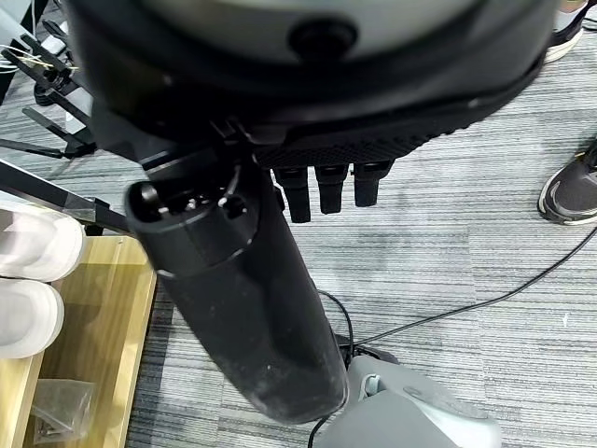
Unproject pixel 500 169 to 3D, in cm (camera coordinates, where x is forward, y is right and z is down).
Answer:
(54.5, 39.0, -12.3)

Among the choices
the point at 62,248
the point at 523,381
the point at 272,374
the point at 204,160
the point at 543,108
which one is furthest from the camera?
the point at 543,108

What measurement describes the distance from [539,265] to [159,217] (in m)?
0.613

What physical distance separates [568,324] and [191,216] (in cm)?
61.9

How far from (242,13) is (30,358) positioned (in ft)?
1.544

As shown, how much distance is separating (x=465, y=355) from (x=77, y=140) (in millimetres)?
1032

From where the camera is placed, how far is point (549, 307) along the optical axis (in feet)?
1.523

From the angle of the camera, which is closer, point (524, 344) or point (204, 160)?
point (204, 160)

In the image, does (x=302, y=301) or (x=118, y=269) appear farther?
(x=118, y=269)

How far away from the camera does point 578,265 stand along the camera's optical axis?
469 mm

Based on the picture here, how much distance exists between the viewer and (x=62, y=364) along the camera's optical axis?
1.732ft

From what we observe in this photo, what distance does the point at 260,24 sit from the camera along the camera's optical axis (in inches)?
1.73

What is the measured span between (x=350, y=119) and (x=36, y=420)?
71.9 centimetres

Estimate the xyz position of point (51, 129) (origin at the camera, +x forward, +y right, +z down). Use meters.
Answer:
(0.761, -0.665, -0.281)

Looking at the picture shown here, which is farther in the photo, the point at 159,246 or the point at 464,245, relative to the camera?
the point at 464,245

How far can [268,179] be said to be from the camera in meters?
0.084

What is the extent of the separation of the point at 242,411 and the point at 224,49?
0.609 meters

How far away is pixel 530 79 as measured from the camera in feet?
0.178

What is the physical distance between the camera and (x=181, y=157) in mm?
67

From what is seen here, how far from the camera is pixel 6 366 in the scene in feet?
1.117

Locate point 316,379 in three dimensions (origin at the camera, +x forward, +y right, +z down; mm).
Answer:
(104, 7, 54)

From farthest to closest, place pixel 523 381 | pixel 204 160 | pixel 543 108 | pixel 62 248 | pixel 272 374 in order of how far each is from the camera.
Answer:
pixel 543 108 > pixel 523 381 > pixel 62 248 > pixel 272 374 > pixel 204 160

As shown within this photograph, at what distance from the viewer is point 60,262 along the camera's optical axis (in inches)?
13.53
